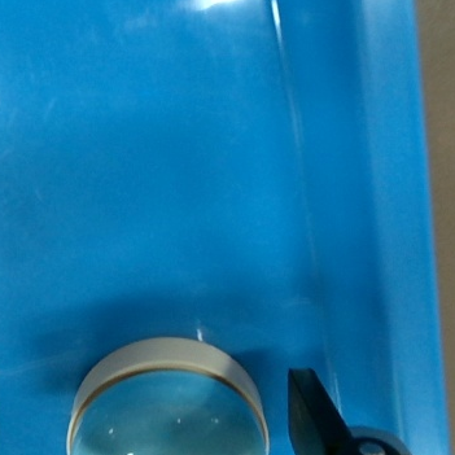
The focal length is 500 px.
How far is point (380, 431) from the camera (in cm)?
13.2
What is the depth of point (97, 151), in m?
0.15
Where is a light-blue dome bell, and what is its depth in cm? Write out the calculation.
Pixel: (166, 427)
Opposite edges: (70, 421), (266, 421)
Size in pixels = 266 − 70 = 196 px
Actual size ≈ 6.0 cm
Distance = focal length × actual size ÷ size in pixels = 500 × 6.0 ÷ 196 = 15.3 cm
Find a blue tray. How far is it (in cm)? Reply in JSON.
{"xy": [78, 77], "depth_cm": 14.0}
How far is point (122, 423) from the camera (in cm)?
14.2
